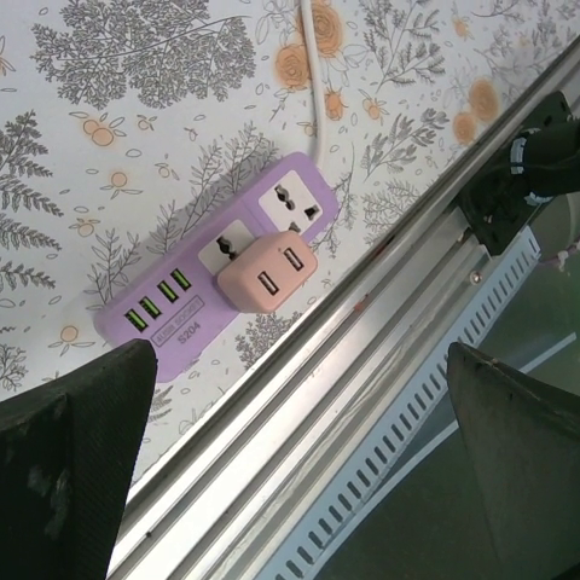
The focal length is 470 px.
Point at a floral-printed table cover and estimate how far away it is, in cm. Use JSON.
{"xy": [86, 127], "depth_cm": 25.6}
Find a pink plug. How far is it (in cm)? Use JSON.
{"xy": [277, 265], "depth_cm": 22.9}
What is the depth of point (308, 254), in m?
0.238
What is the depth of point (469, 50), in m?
0.422
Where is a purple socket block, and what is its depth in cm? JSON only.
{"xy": [191, 320], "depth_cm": 25.3}
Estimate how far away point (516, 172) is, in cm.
42.7
